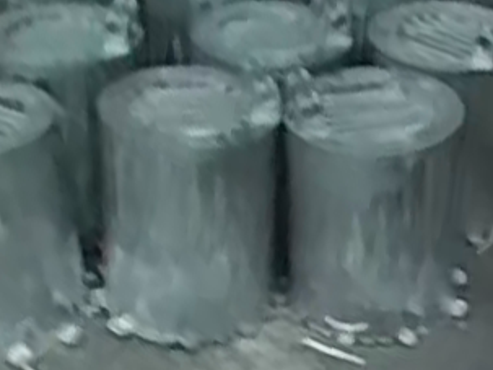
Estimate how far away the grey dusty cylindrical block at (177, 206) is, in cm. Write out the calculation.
Edge pixels: (188, 65), (188, 347)
True size ≈ 14.4 cm
Size in the image = 347 - 65 = 282 px
Focal length ≈ 1150 px
Distance from the camera = focal length · true size / size in the image = 1150 · 14.4 / 282 = 58.7 cm
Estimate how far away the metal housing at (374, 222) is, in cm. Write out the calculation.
Edge pixels: (374, 66), (364, 342)
True size ≈ 14.2 cm
Size in the image = √((374 - 364)² + (342 - 66)²) = 276 px
Distance from the camera = focal length · true size / size in the image = 1150 · 14.2 / 276 = 59.2 cm
